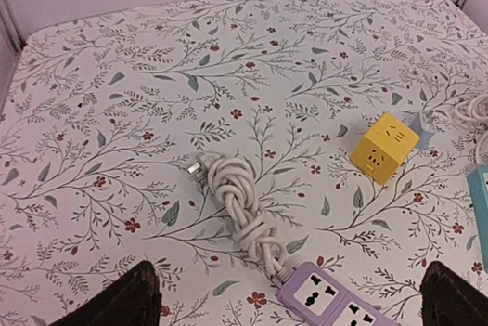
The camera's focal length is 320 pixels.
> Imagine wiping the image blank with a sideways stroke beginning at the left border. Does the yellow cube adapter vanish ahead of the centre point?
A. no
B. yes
A.
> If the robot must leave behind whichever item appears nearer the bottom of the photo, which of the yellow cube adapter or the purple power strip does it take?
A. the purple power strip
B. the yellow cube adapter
B.
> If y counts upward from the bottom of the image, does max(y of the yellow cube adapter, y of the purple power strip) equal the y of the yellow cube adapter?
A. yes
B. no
A.
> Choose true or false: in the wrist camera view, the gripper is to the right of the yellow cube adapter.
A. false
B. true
A.
